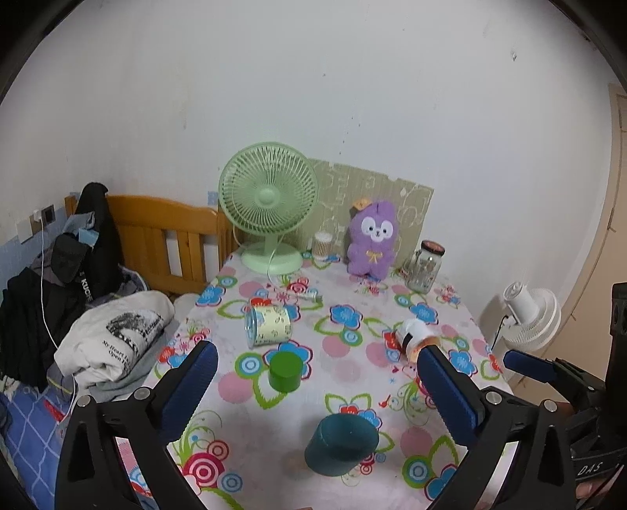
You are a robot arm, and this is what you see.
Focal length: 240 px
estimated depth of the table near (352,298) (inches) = 23.1
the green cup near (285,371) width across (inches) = 1.9
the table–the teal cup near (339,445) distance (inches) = 16.5
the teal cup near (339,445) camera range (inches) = 7.3
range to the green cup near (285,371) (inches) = 12.9
